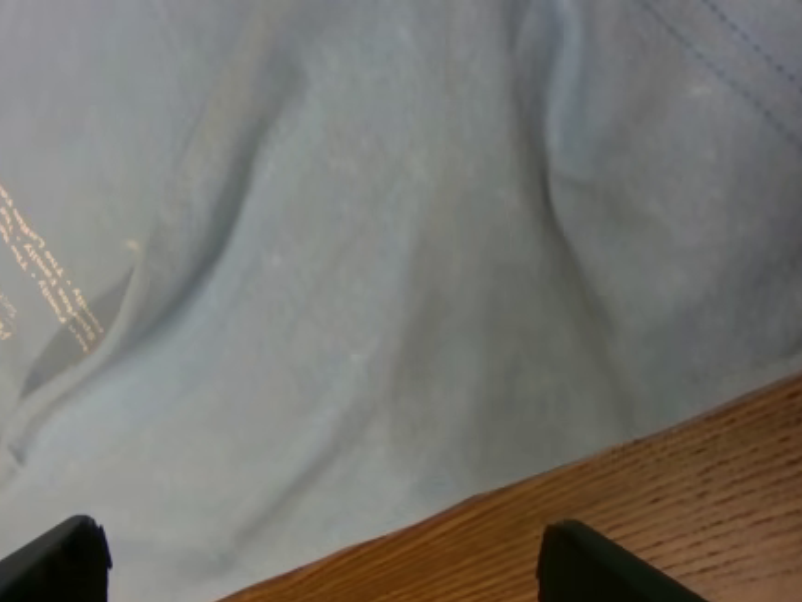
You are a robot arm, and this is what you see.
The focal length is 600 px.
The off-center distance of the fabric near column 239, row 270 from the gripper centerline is 1.1 in to the left.
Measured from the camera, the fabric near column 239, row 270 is 7.9 in away.
